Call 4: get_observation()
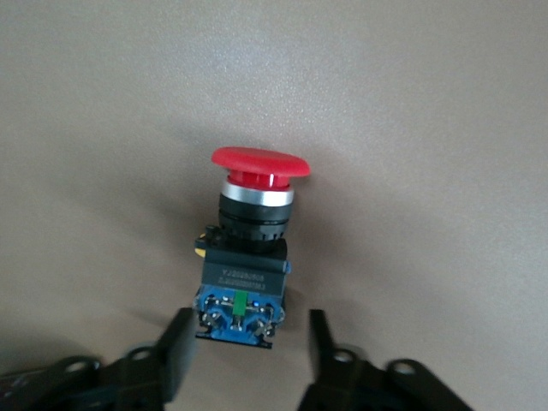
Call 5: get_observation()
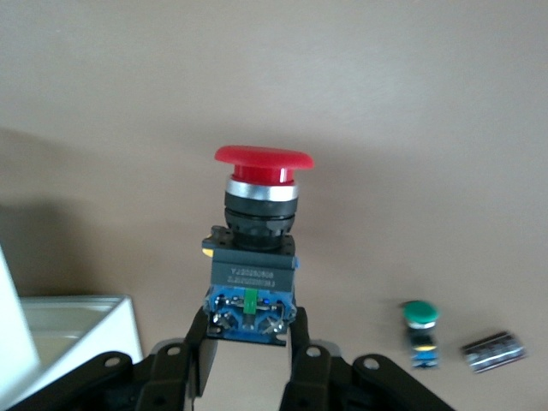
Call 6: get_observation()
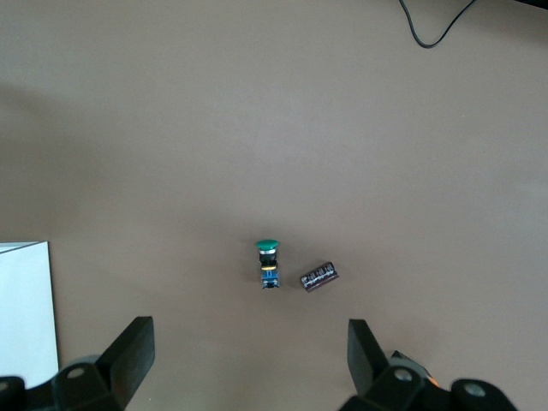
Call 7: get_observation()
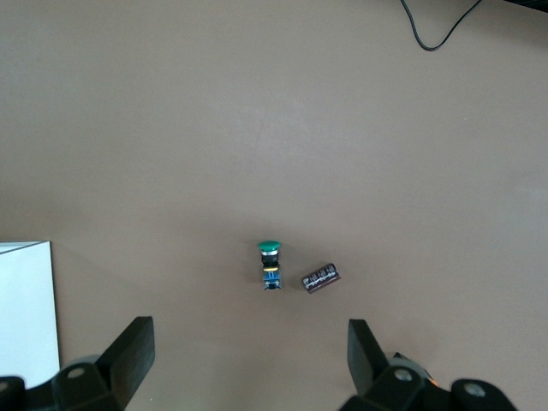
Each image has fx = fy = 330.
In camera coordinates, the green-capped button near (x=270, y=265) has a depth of 0.559 m.
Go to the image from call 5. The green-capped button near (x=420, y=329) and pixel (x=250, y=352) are 0.235 m apart.
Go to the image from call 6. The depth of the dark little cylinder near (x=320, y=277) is 0.568 m.
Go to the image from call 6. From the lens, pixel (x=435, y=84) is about 0.554 m away.
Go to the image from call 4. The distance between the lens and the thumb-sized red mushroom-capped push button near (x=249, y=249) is 0.130 m.
